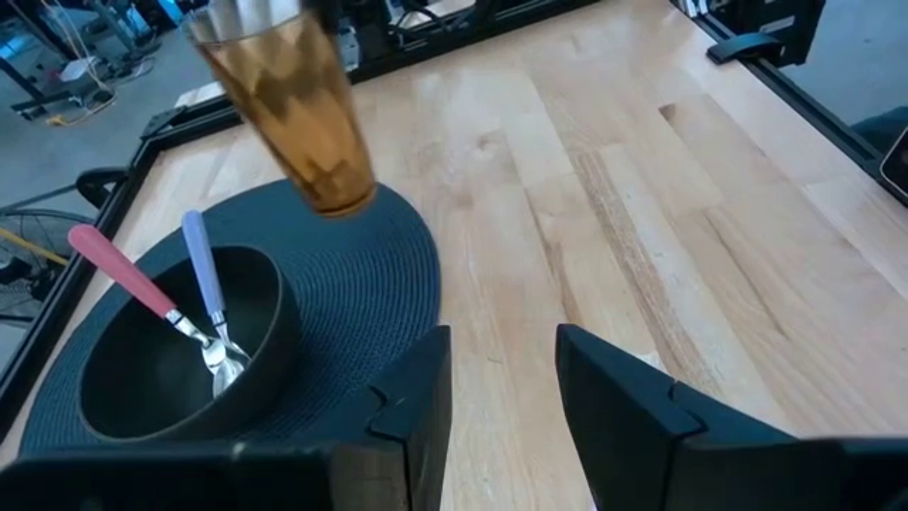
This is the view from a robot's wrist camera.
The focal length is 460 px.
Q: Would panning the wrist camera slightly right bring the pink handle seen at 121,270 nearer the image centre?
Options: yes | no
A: no
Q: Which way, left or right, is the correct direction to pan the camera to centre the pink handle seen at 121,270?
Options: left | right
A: left
